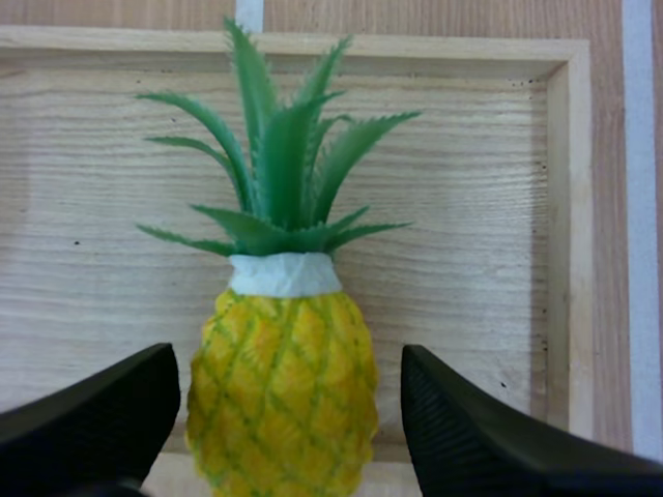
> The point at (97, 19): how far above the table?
0 millimetres
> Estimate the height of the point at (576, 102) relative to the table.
23 millimetres
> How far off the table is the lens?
165 millimetres
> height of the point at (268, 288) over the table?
60 millimetres
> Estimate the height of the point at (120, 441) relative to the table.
77 millimetres
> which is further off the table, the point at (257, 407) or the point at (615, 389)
the point at (257, 407)
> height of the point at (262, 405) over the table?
65 millimetres
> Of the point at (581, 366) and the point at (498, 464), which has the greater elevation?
the point at (498, 464)
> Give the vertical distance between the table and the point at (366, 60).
20 millimetres
